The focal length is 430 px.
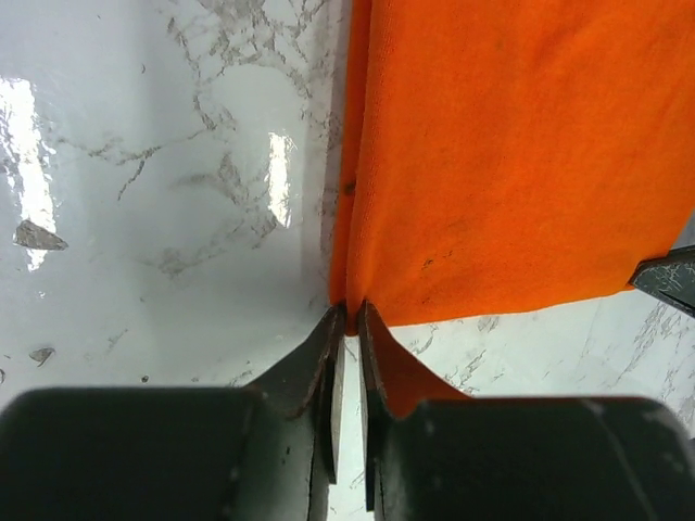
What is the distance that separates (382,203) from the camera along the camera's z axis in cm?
13.2

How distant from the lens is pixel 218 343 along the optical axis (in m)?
0.136

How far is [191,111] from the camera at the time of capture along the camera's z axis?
0.355 feet

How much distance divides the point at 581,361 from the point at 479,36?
192mm

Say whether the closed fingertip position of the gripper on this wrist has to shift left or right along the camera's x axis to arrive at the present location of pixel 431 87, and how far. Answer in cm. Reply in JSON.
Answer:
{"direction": "right", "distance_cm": 2.5}

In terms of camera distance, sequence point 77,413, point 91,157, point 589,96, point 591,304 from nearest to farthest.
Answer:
point 77,413 → point 91,157 → point 589,96 → point 591,304

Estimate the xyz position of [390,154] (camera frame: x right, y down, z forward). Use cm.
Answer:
(1.1, -3.2, 12.7)

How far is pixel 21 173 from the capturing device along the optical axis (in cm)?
9.8

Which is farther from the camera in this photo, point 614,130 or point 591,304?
point 591,304

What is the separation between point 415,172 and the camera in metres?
0.134

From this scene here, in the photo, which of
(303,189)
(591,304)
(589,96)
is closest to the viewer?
(303,189)

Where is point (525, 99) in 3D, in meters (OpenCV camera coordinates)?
(0.057, -0.054, 0.140)

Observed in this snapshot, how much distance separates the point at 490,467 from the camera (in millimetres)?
30

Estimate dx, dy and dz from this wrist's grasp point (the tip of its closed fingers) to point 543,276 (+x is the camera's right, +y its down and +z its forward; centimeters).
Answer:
(8.2, -1.3, 3.0)

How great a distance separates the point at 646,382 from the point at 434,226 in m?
0.245

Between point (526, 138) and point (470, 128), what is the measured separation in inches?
0.97

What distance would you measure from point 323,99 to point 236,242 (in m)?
0.049

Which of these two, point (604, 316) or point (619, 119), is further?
point (604, 316)

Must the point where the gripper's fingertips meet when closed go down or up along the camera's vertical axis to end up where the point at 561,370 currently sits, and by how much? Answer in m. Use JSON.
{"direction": "down", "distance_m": 0.041}

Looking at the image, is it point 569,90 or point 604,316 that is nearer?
point 569,90

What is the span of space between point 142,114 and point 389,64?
0.066 m

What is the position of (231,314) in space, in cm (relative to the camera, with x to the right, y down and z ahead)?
(-3.8, 1.6, 13.4)

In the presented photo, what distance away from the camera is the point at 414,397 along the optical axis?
7.2 cm

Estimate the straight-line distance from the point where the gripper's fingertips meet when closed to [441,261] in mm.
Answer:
38

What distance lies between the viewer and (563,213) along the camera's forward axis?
170mm

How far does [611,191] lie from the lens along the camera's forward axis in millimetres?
178

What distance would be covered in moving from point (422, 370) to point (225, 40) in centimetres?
9.2
